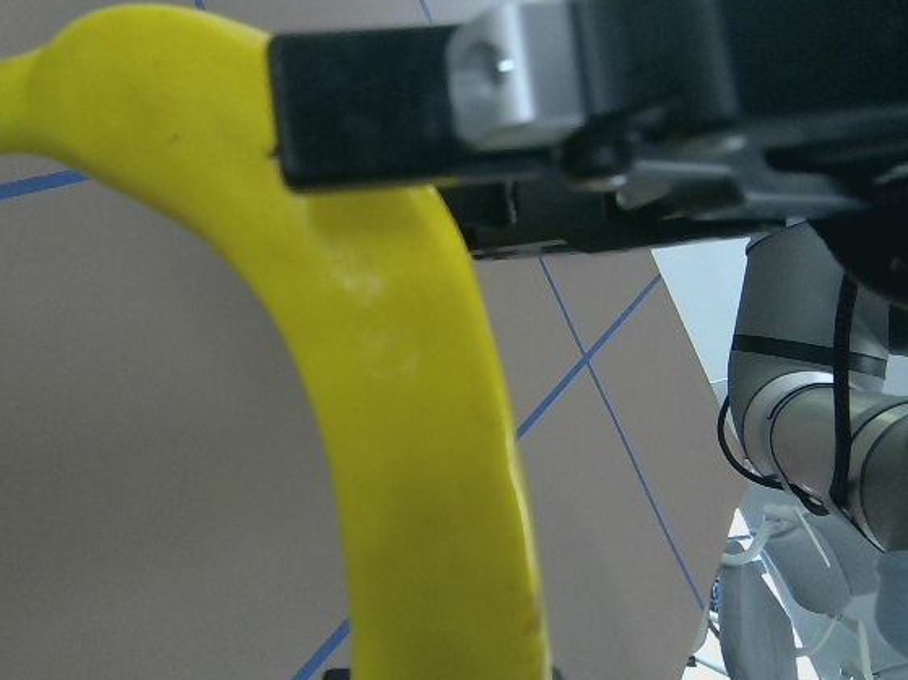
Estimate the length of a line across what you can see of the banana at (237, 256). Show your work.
Real size ~ 13.9 cm
Edge pixels: (52, 41), (541, 608)
Apparent size = sqrt((541 - 52)**2 + (608 - 41)**2) = 749 px
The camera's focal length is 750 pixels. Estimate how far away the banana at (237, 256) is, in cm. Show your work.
Depth = focal length * real size / apparent size = 750 * 13.9 / 749 = 13.9 cm
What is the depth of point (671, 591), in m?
1.023
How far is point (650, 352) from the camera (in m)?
1.208
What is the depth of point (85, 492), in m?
0.478
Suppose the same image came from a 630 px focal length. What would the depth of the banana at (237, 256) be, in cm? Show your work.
Depth = focal length * real size / apparent size = 630 * 13.9 / 749 = 11.7 cm
